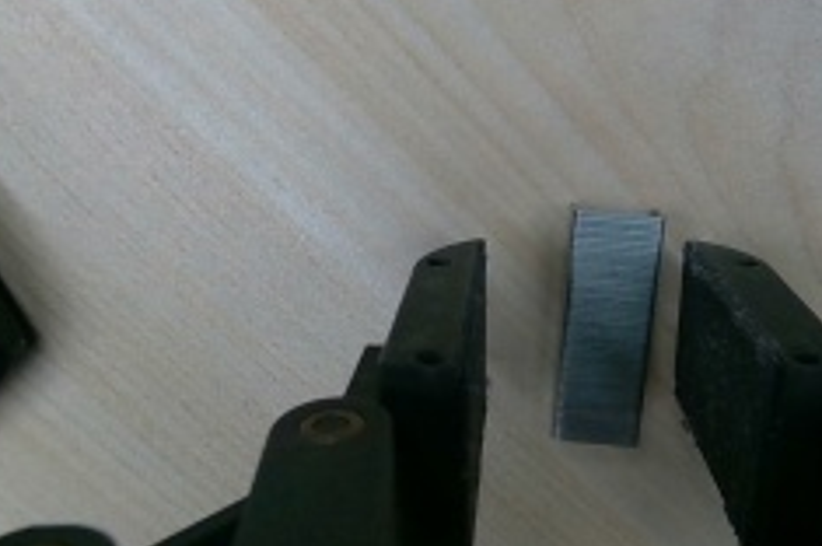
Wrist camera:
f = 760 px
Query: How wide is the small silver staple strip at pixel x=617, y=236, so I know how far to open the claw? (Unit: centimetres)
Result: 1.2
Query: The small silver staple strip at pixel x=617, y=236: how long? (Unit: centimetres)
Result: 3.5
